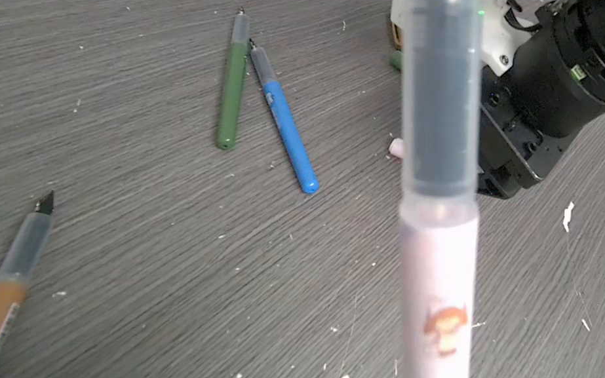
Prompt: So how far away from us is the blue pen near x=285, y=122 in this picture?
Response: roughly 29.9 cm

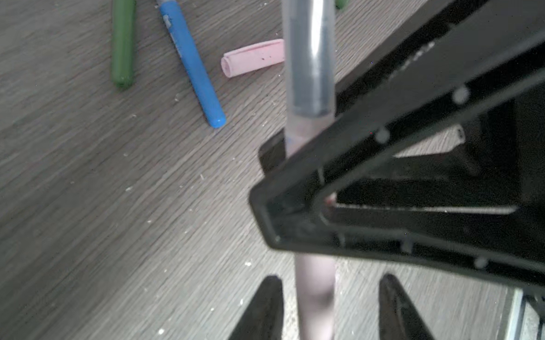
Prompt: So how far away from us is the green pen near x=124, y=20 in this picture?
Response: roughly 18.6 cm

